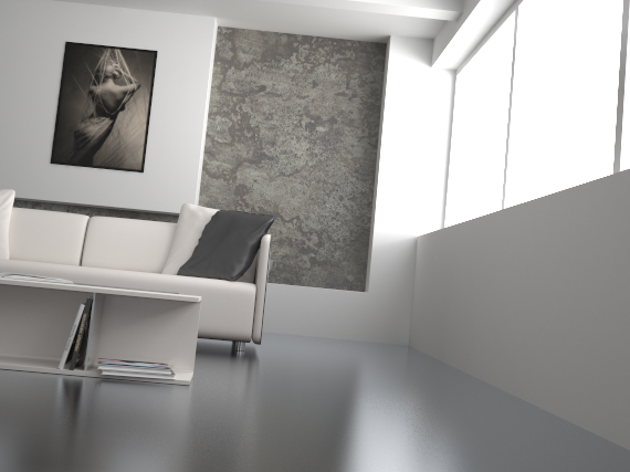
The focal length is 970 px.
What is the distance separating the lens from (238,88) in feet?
26.7

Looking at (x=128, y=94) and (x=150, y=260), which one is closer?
(x=150, y=260)

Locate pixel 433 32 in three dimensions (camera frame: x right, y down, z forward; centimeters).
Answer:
(95, -163, 772)

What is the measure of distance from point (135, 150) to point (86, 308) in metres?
4.41

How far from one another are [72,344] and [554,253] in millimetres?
1905

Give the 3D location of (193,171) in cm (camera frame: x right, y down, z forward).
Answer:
(-97, -52, 781)

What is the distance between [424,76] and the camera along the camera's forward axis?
7928mm

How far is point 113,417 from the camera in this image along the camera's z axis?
2637mm

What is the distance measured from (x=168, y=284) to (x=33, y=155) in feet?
9.65

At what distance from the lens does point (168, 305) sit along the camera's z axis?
3835 mm

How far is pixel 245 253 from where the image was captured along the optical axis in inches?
217

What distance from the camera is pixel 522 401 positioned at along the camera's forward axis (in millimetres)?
4134

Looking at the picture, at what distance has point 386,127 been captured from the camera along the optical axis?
7.89 m

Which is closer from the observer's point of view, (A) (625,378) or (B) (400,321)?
(A) (625,378)

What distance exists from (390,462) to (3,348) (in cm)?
198

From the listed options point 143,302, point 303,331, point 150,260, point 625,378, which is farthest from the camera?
point 303,331

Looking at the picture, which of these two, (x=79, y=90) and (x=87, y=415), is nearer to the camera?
(x=87, y=415)

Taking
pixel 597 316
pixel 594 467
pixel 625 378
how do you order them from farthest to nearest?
1. pixel 597 316
2. pixel 625 378
3. pixel 594 467

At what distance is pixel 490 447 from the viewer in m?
2.76

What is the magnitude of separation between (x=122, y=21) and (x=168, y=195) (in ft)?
4.84

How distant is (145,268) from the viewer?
592 centimetres

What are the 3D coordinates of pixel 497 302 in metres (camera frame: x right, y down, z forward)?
(0.90, 0.32, 4.84)

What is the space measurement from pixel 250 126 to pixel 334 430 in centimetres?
557
